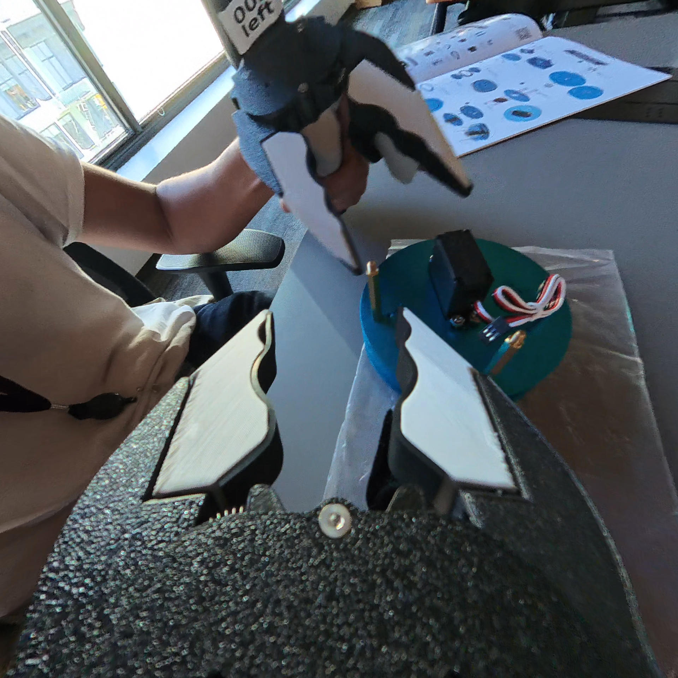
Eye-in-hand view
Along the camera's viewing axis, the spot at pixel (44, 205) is 293 millimeters out.
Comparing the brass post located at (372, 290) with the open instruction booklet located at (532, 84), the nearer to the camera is the brass post.
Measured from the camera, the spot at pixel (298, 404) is 205 millimeters away.
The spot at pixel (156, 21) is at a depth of 1647 millimeters.
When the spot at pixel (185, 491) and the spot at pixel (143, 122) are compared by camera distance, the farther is the spot at pixel (143, 122).
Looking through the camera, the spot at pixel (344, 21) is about 3191 millimeters away.
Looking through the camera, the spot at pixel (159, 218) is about 387 millimeters away.
